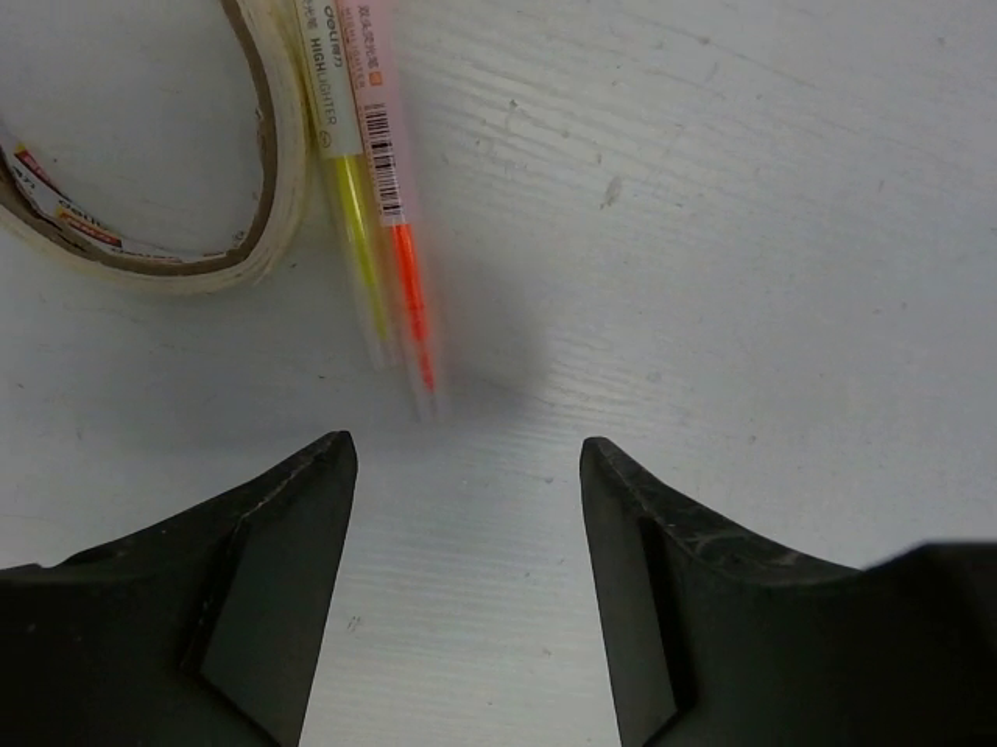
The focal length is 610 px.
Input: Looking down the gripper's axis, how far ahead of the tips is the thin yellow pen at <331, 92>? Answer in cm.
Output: 5.6 cm.
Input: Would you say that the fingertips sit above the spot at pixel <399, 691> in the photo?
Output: Yes.
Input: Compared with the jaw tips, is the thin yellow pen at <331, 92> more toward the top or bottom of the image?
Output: Top.
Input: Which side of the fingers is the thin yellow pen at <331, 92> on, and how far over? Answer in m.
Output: 0.030 m to the left.
